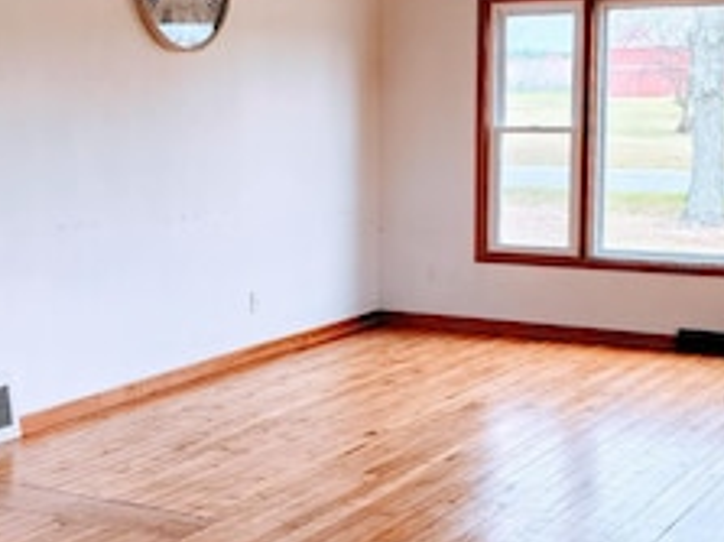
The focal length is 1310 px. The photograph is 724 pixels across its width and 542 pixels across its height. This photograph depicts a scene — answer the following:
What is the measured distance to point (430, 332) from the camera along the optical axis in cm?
824

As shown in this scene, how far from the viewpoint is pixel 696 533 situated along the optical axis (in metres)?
4.34

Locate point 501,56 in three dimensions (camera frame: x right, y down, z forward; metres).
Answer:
(0.84, -1.29, 7.96)

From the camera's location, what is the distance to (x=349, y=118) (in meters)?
8.03

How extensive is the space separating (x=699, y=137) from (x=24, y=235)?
12.7 feet

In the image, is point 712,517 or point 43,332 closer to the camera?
point 712,517

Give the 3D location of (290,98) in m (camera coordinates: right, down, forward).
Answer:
(-0.41, -0.97, 7.42)

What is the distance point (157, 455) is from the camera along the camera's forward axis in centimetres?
530

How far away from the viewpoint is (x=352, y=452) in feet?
17.5

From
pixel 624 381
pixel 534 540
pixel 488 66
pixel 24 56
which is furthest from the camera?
pixel 488 66

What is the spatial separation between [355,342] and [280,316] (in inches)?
23.6

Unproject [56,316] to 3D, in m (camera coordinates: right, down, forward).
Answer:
(-1.37, 0.20, 5.87)

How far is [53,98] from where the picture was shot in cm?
575

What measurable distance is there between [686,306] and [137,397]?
321 centimetres

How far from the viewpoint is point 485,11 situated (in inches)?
310

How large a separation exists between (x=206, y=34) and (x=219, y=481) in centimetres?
265

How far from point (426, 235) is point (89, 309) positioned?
285cm

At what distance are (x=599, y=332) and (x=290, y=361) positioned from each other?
188cm

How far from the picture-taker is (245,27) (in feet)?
22.9

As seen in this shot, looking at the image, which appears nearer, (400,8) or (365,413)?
(365,413)

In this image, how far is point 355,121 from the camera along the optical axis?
811 cm

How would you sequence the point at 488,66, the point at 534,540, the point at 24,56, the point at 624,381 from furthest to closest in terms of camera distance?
1. the point at 488,66
2. the point at 624,381
3. the point at 24,56
4. the point at 534,540

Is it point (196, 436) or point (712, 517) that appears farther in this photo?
point (196, 436)
